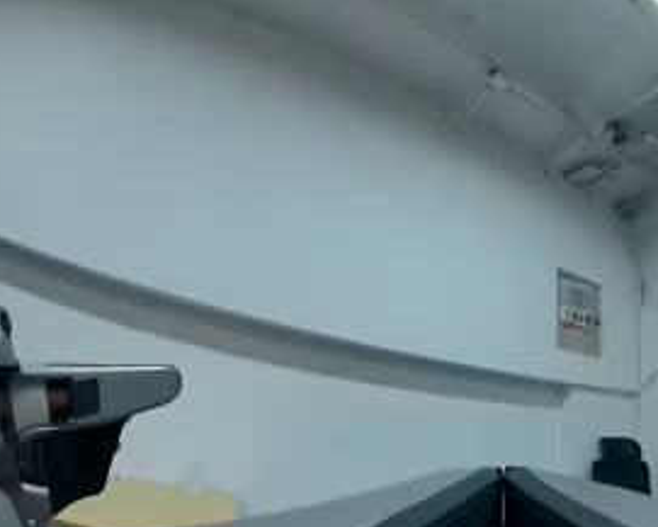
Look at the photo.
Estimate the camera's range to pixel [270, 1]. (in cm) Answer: 199.6 centimetres
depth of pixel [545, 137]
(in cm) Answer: 211.8 centimetres
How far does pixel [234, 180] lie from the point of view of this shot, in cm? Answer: 175.9 centimetres
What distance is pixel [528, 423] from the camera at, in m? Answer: 1.733 metres
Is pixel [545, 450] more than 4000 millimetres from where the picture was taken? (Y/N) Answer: N
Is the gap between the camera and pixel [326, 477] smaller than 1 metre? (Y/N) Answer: N
